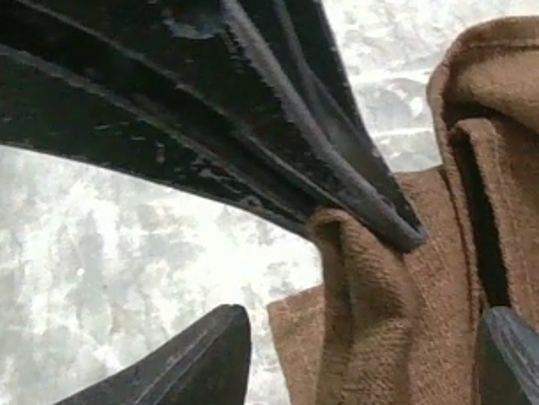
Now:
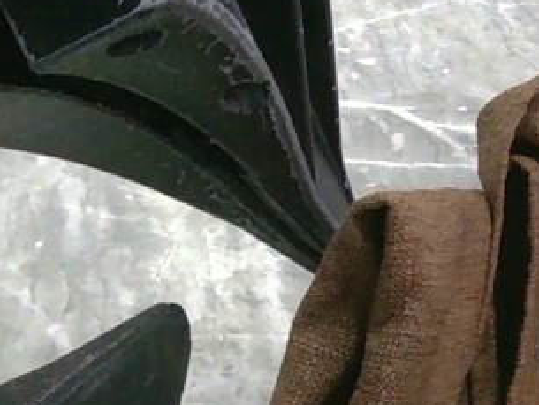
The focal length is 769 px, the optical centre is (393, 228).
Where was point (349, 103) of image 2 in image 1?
[362, 78]
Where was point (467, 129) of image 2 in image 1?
hidden
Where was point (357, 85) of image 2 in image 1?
[369, 59]
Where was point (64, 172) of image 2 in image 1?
[97, 198]
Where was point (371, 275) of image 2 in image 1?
moved
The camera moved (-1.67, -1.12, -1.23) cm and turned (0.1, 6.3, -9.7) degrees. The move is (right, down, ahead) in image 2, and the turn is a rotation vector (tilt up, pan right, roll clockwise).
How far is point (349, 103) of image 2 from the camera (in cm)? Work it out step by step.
In image 1: (362, 78)
Lens distortion: small
With the camera's turn undone = (362, 78) rotated by (-0.1, -6.3, 9.7) degrees = (303, 68)
Shift in x = 303 − 349 = -46 px
Pixels from centre = 303 − 393 = -90 px
Depth = (focal length × move right − pixels from centre × move ahead) ÷ shift = (769 × (-1.67) − (-90) × (-1.23)) ÷ (-46) = (-1284.23 − 110.7) ÷ (-46) = -1394.93 ÷ (-46) = 30.3 cm
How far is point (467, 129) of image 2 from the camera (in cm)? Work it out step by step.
In image 1: hidden, so can't triangulate
Depth by eye ≈ 29.2 cm
